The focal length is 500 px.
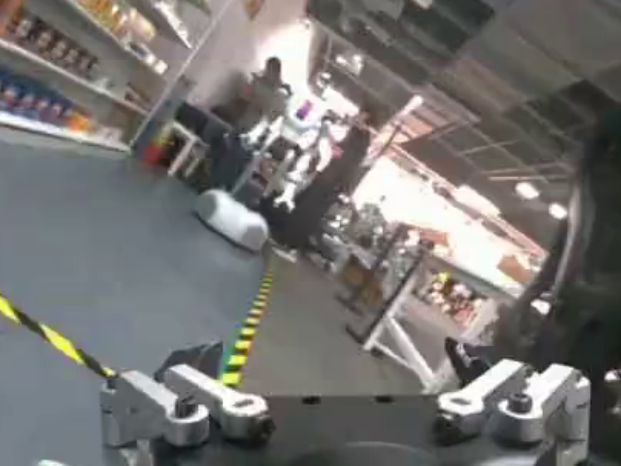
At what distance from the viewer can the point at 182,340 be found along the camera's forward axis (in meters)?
1.840

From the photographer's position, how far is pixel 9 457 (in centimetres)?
85.0

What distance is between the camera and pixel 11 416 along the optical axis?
37.03 inches

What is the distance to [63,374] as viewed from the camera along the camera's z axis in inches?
46.29

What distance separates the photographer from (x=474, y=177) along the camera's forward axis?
6902 mm
